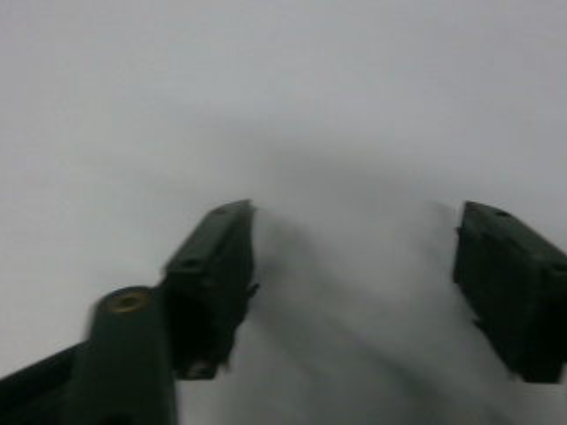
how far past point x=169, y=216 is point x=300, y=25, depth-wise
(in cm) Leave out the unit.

2.7

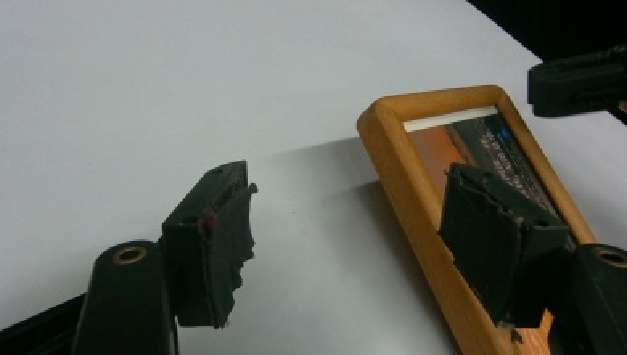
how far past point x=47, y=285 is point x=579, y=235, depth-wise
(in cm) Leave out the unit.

6.6

